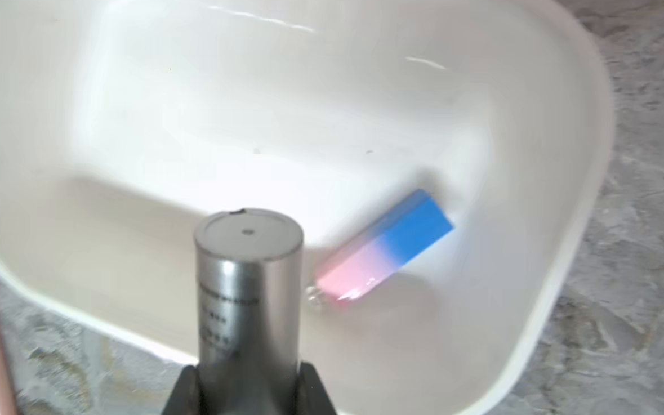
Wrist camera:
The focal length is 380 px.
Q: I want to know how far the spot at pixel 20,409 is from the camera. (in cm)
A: about 24.3 cm
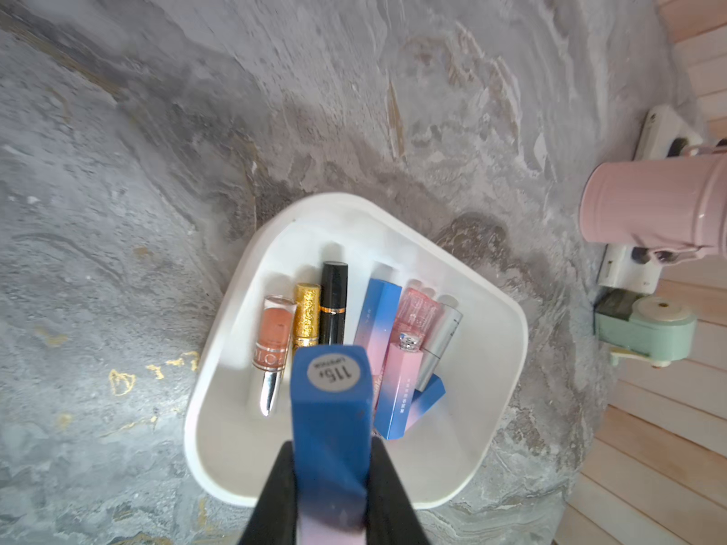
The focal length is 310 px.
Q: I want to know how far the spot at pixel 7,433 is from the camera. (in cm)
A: about 14.1 cm
